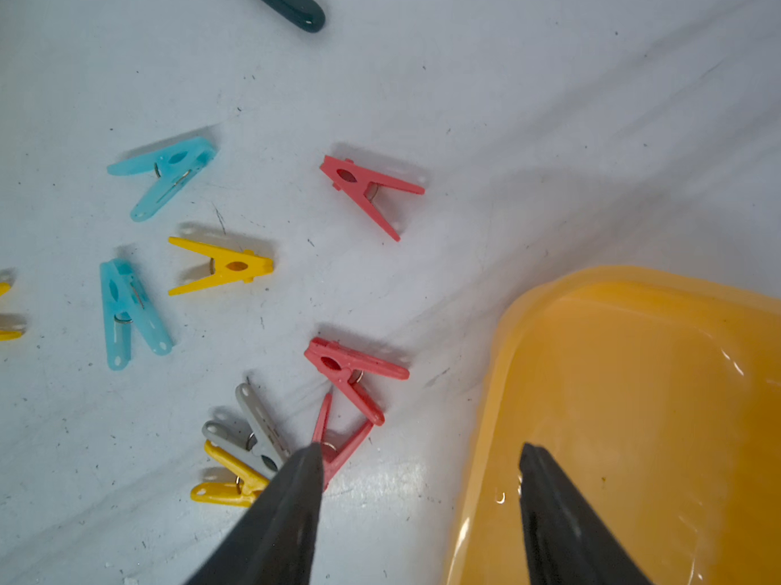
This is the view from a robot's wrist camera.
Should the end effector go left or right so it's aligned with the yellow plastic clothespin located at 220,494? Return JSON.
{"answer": "left"}

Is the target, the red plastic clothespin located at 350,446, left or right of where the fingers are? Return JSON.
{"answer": "left"}

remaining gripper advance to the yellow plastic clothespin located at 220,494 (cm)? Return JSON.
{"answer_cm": 6.6}

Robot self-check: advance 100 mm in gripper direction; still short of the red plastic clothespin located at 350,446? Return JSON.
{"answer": false}

